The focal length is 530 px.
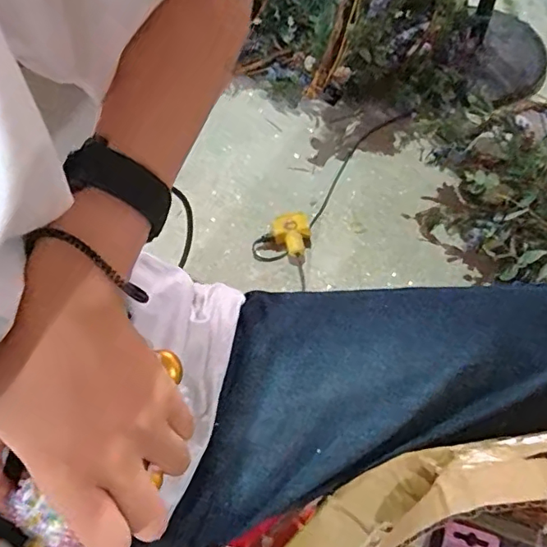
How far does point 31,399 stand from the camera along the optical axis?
0.777 ft

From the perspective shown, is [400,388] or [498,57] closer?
[400,388]

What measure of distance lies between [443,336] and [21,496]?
28.1cm

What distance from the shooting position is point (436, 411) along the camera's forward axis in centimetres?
37.7

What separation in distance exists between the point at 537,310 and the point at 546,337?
0.093 ft

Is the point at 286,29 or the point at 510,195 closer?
the point at 510,195

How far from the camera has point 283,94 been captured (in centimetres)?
128.4

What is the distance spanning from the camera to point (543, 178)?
3.162 feet

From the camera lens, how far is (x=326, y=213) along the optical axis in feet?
3.609

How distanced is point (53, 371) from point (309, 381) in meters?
0.177

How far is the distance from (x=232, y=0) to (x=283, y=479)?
0.312 meters

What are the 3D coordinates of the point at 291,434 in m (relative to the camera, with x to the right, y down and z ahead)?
(0.013, 0.110, 0.362)

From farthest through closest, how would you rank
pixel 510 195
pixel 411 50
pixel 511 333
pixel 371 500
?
pixel 411 50 → pixel 510 195 → pixel 511 333 → pixel 371 500

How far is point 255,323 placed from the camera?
376 millimetres

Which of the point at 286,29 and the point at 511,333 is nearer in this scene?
the point at 511,333

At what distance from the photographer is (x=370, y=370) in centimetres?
36.8

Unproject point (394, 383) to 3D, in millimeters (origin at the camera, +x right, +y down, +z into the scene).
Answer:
(85, 77, 369)

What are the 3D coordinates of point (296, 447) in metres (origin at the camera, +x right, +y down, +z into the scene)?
(0.016, 0.120, 0.363)

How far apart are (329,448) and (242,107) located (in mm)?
1082

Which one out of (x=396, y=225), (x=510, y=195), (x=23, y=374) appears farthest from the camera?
(x=396, y=225)

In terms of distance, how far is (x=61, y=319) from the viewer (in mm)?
246

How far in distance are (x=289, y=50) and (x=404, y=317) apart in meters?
1.024

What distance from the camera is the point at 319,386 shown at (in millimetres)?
364
